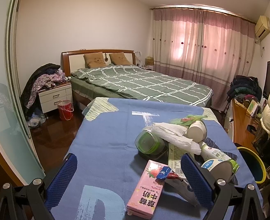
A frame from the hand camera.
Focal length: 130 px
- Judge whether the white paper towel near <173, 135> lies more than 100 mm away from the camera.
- yes
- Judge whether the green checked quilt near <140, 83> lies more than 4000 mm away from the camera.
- no
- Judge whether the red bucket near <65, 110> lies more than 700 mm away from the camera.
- yes
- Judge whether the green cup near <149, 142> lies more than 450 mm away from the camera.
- no
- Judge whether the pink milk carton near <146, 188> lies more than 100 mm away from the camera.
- yes
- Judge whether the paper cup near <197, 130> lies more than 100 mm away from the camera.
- yes
